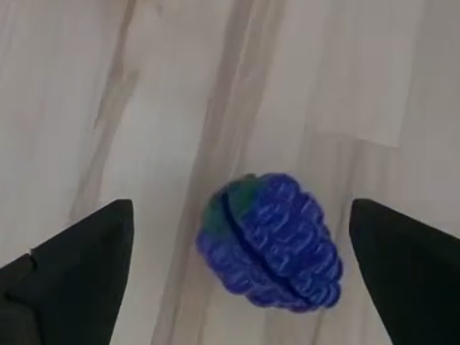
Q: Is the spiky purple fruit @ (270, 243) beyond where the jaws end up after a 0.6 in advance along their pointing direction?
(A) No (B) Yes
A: (B) Yes
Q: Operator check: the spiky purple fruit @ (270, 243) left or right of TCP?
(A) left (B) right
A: (B) right
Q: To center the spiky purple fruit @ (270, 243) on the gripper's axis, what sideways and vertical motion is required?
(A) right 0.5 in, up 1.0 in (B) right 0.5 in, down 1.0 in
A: (B) right 0.5 in, down 1.0 in
